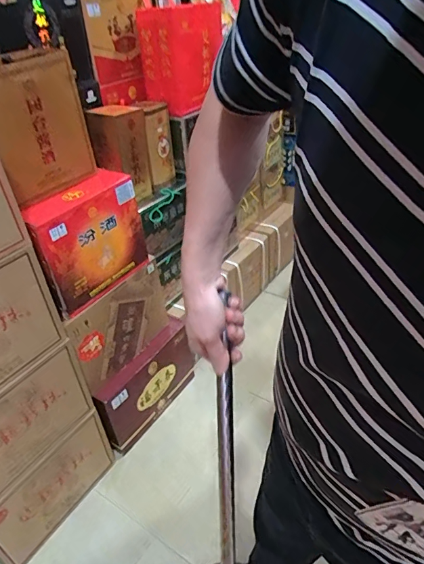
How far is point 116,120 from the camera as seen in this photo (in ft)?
4.03

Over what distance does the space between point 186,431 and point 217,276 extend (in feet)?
4.01

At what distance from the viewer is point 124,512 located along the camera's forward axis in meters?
1.31

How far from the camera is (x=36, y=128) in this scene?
1008mm

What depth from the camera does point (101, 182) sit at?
3.797ft

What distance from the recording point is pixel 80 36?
1.22m

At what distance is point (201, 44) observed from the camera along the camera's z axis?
54.53 inches

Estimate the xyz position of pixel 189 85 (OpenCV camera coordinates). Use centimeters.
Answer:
(-7.4, -66.1, 140.0)

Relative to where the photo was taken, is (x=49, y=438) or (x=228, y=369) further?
(x=49, y=438)

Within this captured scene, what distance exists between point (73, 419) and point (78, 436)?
0.07 m

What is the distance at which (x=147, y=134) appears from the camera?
1349 mm

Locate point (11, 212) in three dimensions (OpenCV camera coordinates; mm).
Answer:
(-424, -148, 879)

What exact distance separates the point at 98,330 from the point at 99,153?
52.5cm

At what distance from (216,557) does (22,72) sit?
53.73 inches

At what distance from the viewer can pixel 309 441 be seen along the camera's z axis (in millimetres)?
343

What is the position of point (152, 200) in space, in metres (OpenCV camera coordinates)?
(-0.200, -0.272, 1.389)

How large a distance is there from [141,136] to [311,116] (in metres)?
1.15

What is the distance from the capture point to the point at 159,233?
143.3cm

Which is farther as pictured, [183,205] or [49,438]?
[183,205]

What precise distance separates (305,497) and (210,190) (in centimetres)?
39.6

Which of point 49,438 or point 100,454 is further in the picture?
point 100,454

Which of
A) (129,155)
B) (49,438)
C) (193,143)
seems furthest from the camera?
(129,155)

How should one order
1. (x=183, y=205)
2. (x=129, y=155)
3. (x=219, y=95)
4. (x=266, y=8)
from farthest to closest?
(x=183, y=205)
(x=129, y=155)
(x=219, y=95)
(x=266, y=8)
